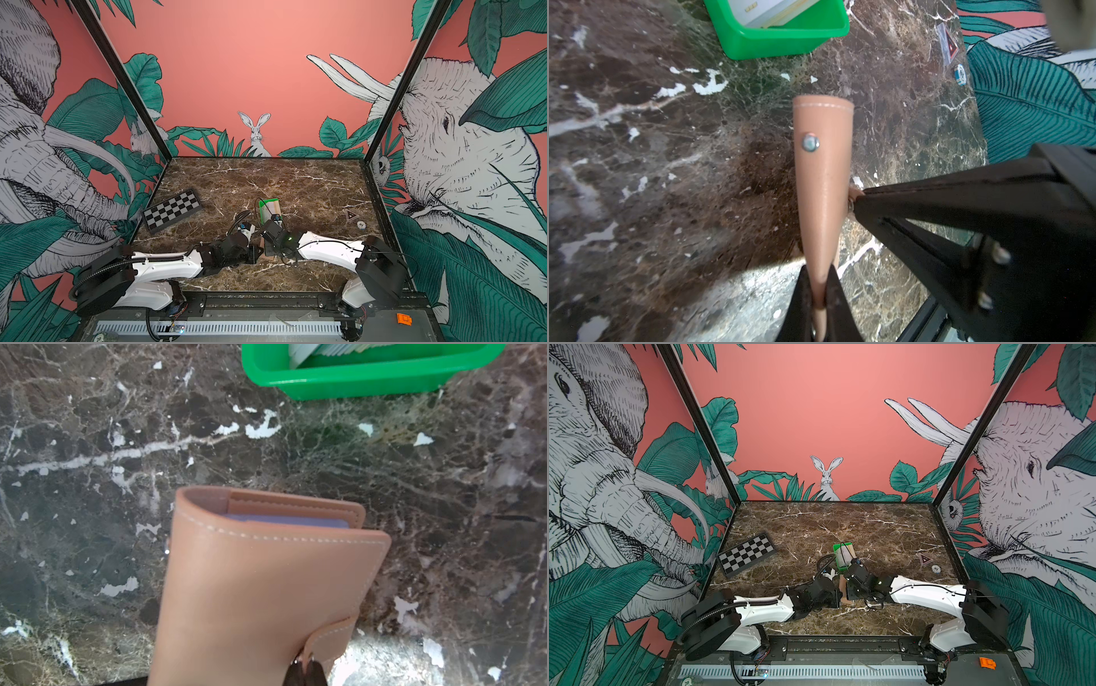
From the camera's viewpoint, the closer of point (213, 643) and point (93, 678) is point (213, 643).
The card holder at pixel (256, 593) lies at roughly 7.8cm from the camera.
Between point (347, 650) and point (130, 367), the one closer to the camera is point (347, 650).
